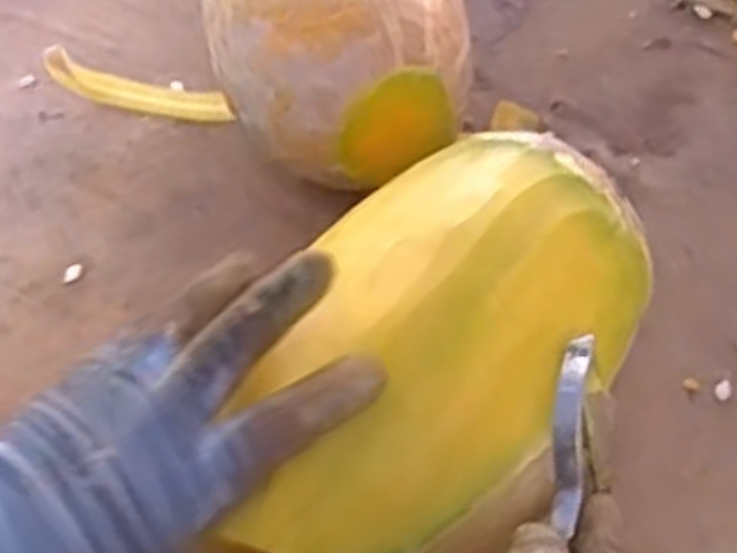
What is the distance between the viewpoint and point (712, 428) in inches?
21.61

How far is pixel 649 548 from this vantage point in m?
0.515

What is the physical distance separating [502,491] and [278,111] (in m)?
0.214

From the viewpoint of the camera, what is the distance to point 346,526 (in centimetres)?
40.1

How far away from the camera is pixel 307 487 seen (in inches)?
15.63

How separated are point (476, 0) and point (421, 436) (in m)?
0.361

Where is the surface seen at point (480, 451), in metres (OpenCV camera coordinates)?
(0.040, 0.063, 0.415)

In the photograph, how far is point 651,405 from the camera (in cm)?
55.4

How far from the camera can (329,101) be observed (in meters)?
0.519

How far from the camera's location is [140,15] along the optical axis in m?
0.693

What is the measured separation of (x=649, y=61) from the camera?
662mm

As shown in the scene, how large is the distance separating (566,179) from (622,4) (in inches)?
10.03

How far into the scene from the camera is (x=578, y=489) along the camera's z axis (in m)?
0.429

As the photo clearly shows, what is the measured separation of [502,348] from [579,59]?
0.288m

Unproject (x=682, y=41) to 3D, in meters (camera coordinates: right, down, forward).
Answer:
(0.184, -0.139, 0.673)

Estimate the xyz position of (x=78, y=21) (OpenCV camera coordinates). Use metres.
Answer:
(-0.181, -0.159, 0.688)
